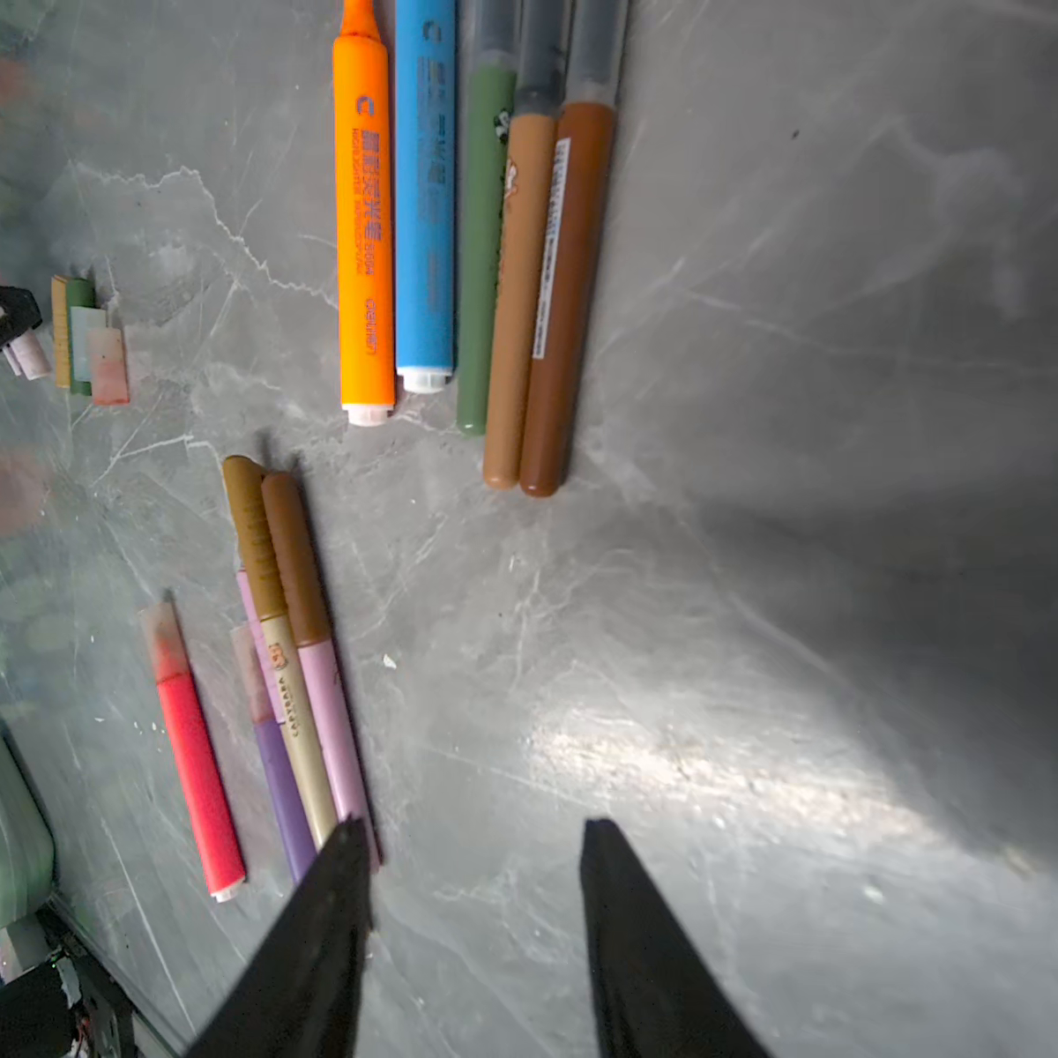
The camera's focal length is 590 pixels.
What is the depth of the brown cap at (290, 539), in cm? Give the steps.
Actual size ≈ 5.8 cm
Edge pixels: (276, 473), (314, 642)
Size in pixels = √((314 − 276)² + (642 − 473)²) = 173 px
Distance from the camera = focal length × actual size ÷ size in pixels = 590 × 5.8 ÷ 173 = 19.8 cm
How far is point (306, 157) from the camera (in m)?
0.20
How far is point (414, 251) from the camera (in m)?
0.15
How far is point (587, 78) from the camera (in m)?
0.13
